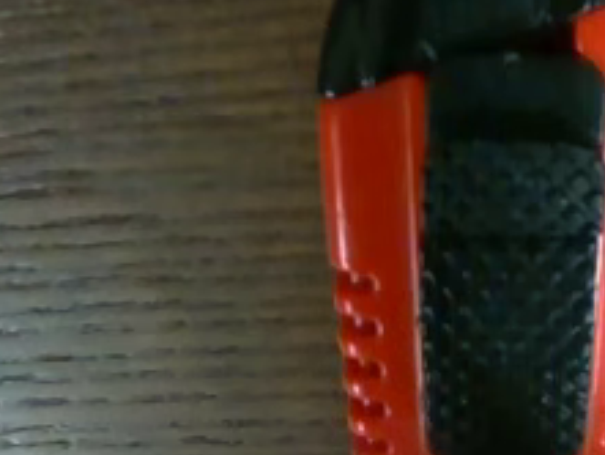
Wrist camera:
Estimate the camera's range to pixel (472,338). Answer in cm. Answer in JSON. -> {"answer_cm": 7.1}
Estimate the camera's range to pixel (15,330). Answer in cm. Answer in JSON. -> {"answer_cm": 9.4}
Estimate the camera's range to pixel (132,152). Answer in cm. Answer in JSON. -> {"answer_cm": 8.3}
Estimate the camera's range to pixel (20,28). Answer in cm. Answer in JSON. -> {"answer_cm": 8.1}
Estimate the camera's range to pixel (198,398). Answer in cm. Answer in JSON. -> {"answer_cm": 9.4}
